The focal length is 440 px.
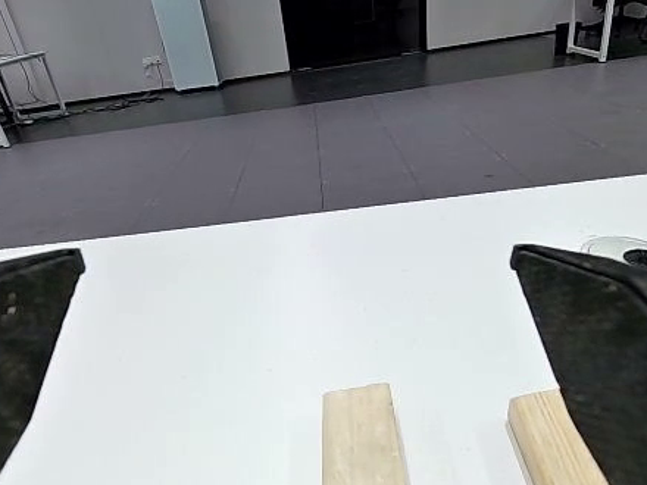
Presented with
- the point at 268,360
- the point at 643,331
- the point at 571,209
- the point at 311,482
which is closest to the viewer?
the point at 643,331

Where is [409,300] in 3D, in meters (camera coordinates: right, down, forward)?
(0.068, 0.046, 0.348)

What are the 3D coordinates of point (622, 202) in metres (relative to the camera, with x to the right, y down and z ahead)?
(0.295, -0.040, 0.438)

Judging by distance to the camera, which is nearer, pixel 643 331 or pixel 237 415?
pixel 643 331

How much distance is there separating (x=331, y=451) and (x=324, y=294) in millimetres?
162

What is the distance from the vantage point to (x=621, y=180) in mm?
479

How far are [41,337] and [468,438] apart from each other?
0.211 metres

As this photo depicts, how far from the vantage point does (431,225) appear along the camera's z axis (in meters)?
0.447

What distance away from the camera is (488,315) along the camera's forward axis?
1.044ft

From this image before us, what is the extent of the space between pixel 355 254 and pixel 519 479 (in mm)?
243

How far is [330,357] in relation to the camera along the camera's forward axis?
0.303m

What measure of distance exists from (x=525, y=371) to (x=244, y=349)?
18.9cm

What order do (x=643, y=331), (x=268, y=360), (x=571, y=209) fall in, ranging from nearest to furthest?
(x=643, y=331), (x=268, y=360), (x=571, y=209)

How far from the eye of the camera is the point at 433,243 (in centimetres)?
41.7

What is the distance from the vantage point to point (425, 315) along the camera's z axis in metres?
0.329

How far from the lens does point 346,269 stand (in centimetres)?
39.9

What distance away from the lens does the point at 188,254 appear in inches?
18.38

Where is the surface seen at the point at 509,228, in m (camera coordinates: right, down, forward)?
(0.177, -0.013, 0.420)

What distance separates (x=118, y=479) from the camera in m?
0.240

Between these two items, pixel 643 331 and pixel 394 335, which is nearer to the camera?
pixel 643 331

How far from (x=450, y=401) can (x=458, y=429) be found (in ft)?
0.065

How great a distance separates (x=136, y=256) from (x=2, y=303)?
435mm

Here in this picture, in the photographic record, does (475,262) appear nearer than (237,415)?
No
